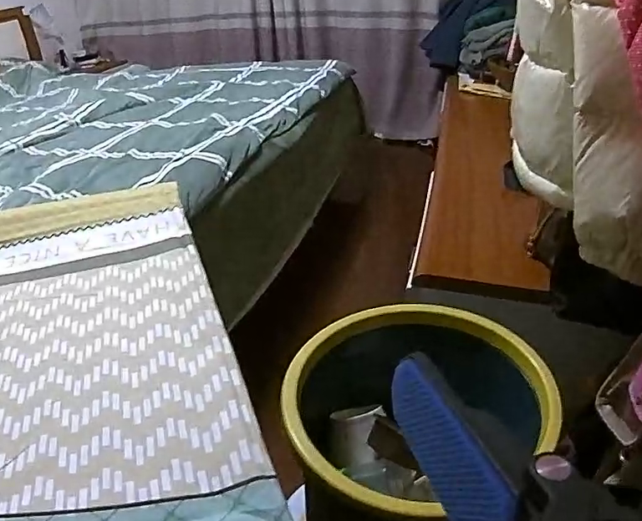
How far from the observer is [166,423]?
1.010 ft

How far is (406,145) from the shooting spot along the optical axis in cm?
309.2

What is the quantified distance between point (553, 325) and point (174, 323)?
1.958 ft

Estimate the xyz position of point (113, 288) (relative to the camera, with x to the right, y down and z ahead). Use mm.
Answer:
(-186, 27, 438)

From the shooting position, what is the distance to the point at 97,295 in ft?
1.405

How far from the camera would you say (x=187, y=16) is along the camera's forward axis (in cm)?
305.8

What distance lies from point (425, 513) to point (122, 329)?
270mm

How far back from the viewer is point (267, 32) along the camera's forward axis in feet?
9.857

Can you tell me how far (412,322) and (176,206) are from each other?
28.1 centimetres

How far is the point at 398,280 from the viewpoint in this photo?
1885 mm

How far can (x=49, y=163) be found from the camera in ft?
4.046

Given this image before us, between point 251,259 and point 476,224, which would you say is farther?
point 251,259

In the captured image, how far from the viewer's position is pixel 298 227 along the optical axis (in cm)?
160.2

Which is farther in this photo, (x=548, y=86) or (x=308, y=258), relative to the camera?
(x=308, y=258)

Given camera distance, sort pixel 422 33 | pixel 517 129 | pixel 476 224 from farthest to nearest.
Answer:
pixel 422 33, pixel 476 224, pixel 517 129

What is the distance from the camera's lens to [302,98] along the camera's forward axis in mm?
1758

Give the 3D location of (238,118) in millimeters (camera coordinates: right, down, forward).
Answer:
(-237, -421, 1475)

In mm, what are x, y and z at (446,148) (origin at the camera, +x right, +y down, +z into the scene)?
(337, -281, 1295)

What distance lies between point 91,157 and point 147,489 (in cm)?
117.0

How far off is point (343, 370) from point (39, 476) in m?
0.295

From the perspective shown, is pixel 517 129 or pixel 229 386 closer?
pixel 229 386

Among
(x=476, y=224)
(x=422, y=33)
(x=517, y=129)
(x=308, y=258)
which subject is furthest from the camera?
(x=422, y=33)

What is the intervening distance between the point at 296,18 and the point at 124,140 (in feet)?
6.487
